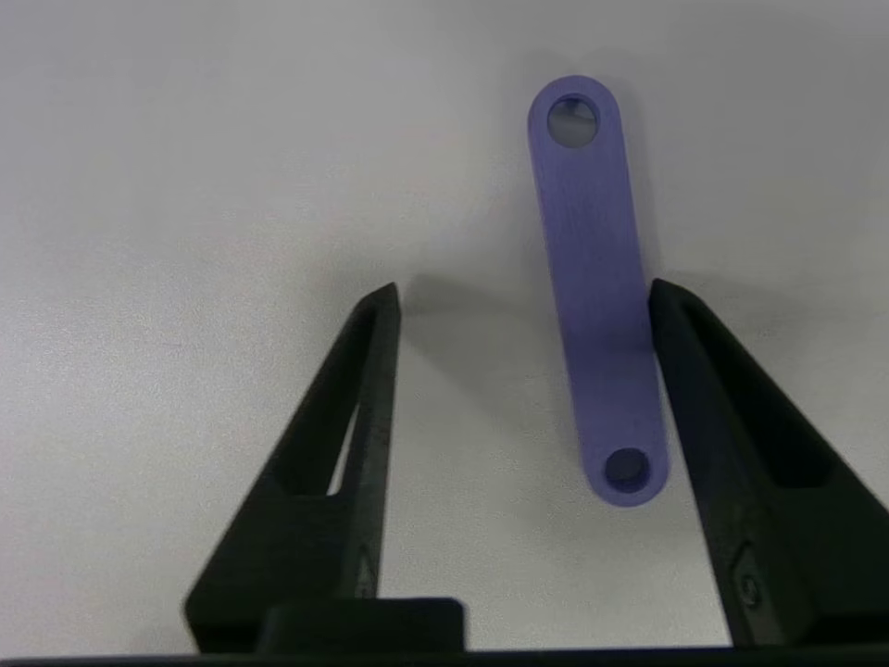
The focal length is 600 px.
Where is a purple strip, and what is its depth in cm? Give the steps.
Location: (581, 174)
Opposite edges: (566, 77), (632, 505)
Apparent size = √((632 − 566)² + (505 − 77)²) = 433 px
Physical size ≈ 8.5 cm
Depth = focal length × physical size ÷ apparent size = 600 × 8.5 ÷ 433 = 11.8 cm
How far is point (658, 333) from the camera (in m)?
0.114
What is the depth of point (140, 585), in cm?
14.3
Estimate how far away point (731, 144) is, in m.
0.121
